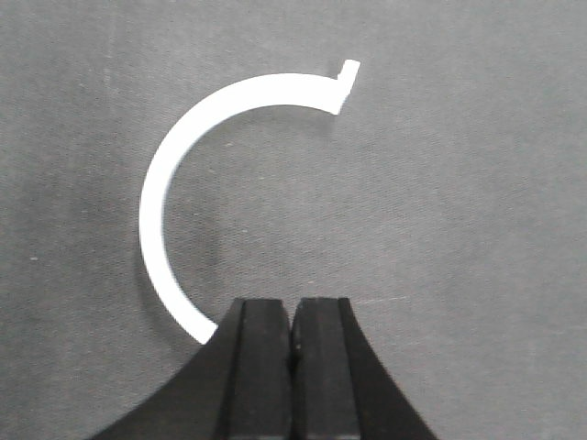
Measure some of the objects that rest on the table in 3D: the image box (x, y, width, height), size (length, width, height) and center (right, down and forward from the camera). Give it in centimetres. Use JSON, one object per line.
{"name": "white curved plastic strip", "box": [139, 60, 221, 284], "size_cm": [18.2, 7.7, 2.1], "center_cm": [-3.5, -3.2, 25.8]}

